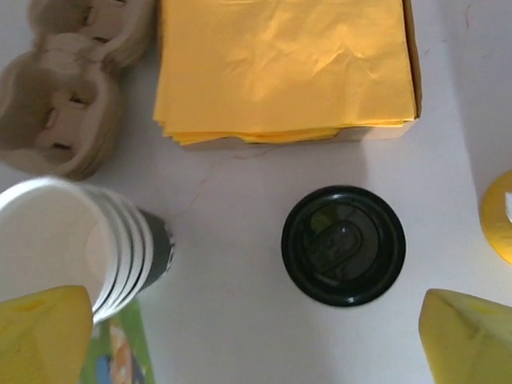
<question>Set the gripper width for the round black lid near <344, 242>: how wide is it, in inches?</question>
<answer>about 3.5 in</answer>
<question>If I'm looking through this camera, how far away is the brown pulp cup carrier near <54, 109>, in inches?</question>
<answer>about 14.3 in</answer>
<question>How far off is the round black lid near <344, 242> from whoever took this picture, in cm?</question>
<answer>about 29.8 cm</answer>
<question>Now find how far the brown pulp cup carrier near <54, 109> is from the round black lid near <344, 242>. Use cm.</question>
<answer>about 28.7 cm</answer>
